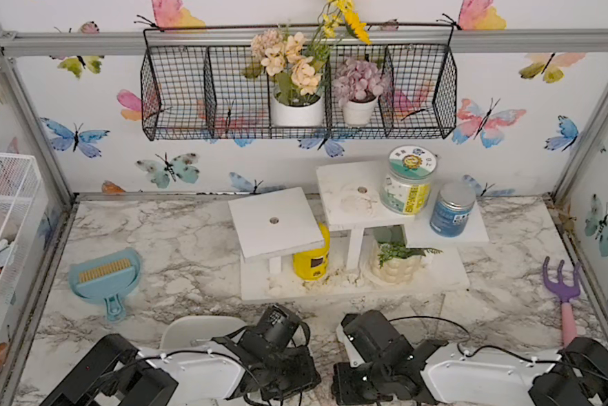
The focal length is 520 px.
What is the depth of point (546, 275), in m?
1.089
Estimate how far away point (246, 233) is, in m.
0.956
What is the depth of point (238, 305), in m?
1.048
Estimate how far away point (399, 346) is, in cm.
74.7
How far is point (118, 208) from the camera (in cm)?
122.8
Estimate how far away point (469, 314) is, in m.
1.040
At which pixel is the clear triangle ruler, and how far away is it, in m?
(429, 313), 1.041 m
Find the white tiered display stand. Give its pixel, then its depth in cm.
(345, 244), 103.0 cm
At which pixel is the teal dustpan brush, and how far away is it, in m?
(106, 277), 1.073 m
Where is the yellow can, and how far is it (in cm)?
(311, 265), 102.1 cm
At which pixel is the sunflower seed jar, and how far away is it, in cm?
(407, 191), 84.5 cm
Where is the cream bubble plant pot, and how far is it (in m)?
(396, 264), 1.002 m
